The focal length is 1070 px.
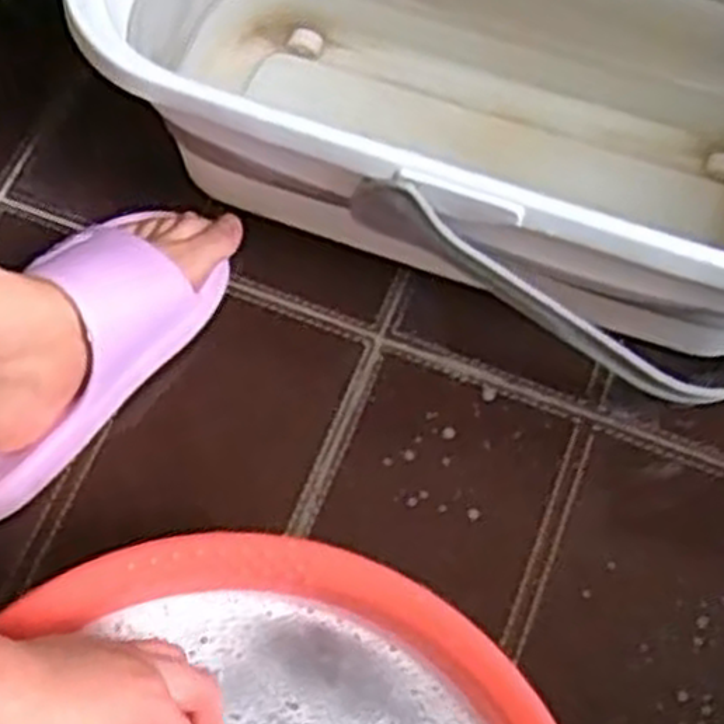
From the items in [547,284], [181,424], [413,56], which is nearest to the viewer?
[547,284]

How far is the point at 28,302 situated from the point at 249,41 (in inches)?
10.74

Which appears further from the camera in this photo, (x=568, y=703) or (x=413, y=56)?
(x=413, y=56)

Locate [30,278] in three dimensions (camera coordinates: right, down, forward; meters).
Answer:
(-0.206, -0.052, 0.652)

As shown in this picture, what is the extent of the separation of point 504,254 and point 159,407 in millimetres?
259

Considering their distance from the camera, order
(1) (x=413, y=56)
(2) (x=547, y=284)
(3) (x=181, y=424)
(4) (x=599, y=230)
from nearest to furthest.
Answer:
(4) (x=599, y=230) → (2) (x=547, y=284) → (3) (x=181, y=424) → (1) (x=413, y=56)

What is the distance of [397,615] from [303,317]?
0.869 feet

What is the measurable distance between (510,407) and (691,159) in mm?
223

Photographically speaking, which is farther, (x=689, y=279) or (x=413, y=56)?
(x=413, y=56)

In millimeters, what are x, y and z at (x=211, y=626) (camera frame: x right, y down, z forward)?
(-82, 143, 568)

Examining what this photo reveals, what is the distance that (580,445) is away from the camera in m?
0.721

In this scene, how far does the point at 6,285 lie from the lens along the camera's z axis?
63.4cm

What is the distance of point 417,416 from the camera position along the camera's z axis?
2.375 feet

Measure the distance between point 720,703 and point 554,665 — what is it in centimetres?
10.0

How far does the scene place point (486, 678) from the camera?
537 millimetres

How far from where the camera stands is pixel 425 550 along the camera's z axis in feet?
2.256

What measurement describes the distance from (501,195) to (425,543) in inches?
9.43

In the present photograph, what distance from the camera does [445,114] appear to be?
806 mm

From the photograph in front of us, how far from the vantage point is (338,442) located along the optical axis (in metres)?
0.716

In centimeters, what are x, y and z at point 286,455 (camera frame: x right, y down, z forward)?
(-5.1, 6.3, 71.1)

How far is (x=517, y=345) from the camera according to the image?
749 millimetres

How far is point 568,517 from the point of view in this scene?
700mm

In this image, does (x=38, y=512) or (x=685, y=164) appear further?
(x=685, y=164)
